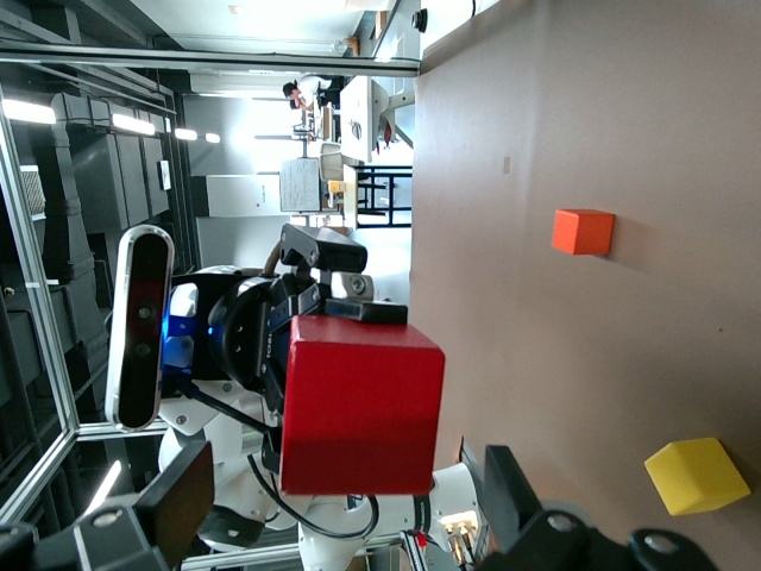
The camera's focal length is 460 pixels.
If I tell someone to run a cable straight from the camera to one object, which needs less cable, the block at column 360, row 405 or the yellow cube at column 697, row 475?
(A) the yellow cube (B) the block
B
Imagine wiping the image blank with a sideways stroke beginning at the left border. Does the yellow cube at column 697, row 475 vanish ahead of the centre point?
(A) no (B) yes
A
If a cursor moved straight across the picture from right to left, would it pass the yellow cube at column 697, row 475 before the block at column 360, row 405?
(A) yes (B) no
A
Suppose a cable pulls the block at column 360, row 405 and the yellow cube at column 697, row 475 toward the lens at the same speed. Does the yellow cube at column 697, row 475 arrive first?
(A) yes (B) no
B
